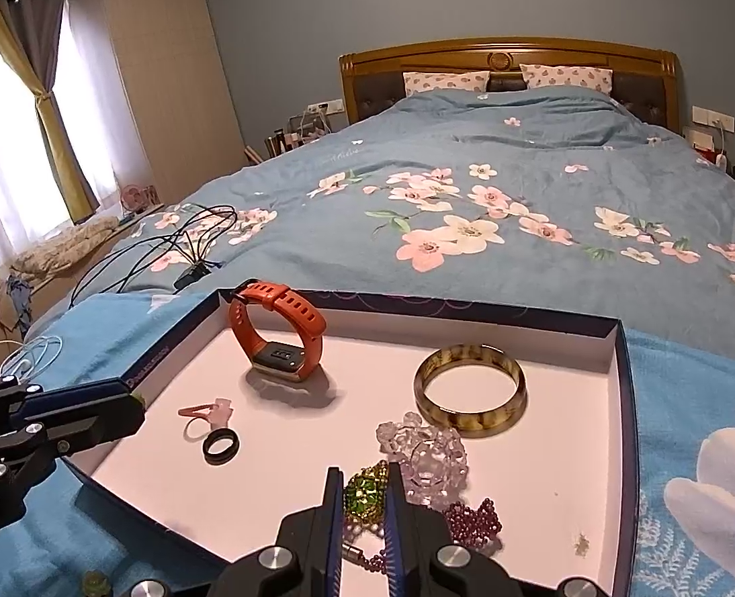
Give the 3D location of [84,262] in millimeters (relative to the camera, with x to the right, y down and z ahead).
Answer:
(-1517, -268, 1859)

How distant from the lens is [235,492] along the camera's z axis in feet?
0.609

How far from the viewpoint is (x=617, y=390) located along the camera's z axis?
0.607 ft

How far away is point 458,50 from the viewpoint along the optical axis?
1.843m

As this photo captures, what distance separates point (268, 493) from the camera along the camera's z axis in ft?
0.599

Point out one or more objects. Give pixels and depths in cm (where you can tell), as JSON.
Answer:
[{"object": "black ring", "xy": [221, 448]}, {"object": "dark-rimmed tray", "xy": [623, 423], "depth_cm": 15.9}, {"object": "tortoiseshell bangle", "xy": [471, 391]}, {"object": "clear crystal bracelet", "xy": [424, 451]}]

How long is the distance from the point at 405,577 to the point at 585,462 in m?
0.144

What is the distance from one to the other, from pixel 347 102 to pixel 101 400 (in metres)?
2.447

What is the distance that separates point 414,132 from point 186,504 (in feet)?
4.788

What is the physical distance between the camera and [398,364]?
0.251 meters

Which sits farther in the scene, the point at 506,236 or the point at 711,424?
the point at 506,236

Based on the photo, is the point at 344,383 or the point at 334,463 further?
the point at 344,383

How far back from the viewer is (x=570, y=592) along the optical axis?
0.052 meters

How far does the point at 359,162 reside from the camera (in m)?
0.965

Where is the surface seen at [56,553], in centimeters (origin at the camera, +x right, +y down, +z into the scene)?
(-18.6, 13.8, 15.5)

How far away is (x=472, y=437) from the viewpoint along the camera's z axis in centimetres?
19.2

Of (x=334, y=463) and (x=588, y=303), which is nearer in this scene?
(x=334, y=463)

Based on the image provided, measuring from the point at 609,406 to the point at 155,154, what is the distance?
2.655m
